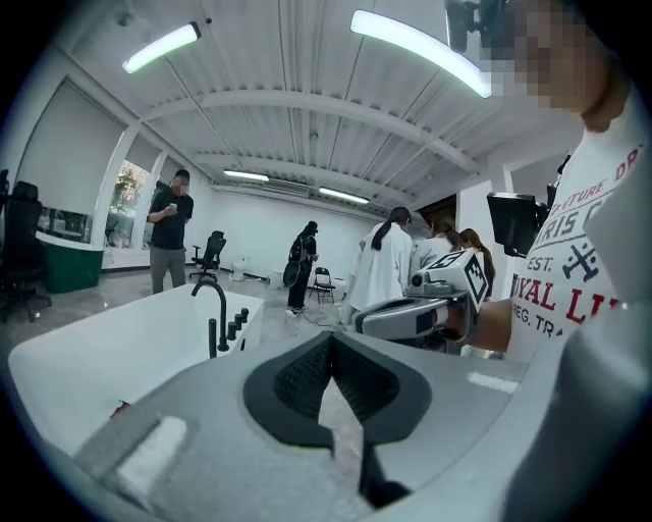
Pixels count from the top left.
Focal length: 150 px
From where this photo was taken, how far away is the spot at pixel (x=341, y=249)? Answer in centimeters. 452.8
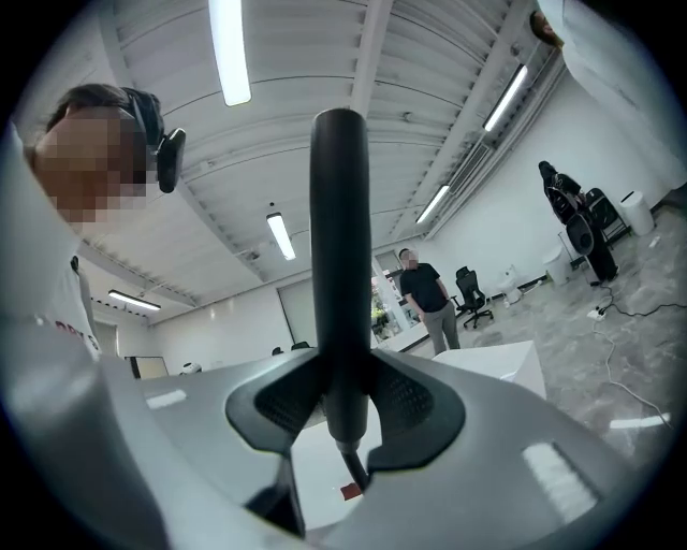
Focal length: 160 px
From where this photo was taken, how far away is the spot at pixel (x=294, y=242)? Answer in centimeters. 291.5
